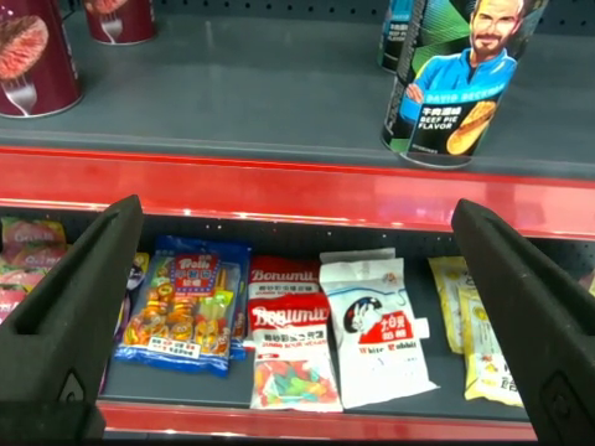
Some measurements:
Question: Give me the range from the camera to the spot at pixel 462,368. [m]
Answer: The depth is 0.61 metres.

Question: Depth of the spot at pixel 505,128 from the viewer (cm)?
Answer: Roughly 32 centimetres.

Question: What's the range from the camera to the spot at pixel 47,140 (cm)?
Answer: Looks like 26 centimetres.

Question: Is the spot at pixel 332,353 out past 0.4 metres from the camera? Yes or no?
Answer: Yes

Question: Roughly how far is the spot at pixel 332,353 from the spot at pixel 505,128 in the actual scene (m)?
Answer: About 0.40 metres.

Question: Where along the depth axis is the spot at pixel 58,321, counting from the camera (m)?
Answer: Close to 0.08 metres.

